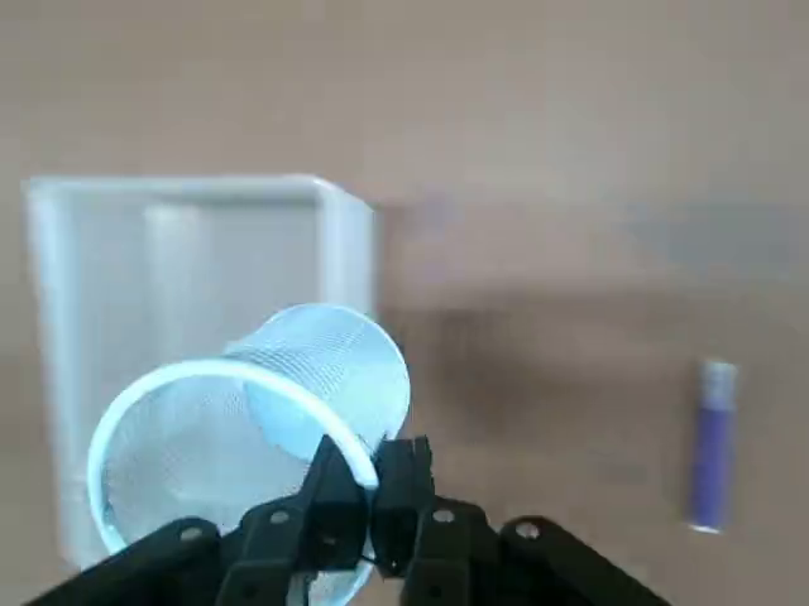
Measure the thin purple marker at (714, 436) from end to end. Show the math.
Actual size ≈ 13.2 cm
Edge pixels: (707, 532), (720, 361)
Size in pixels = √((720 - 707)² + (532 - 361)²) = 171 px
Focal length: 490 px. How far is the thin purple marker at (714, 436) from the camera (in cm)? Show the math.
Depth = focal length · actual size / size in pixels = 490 · 13.2 / 171 = 37.8 cm
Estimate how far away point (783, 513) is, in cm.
36.0
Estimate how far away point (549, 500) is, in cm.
40.3
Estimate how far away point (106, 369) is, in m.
0.427
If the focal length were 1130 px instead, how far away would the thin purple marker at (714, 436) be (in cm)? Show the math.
Depth = focal length · actual size / size in pixels = 1130 · 13.2 / 171 = 87.2 cm
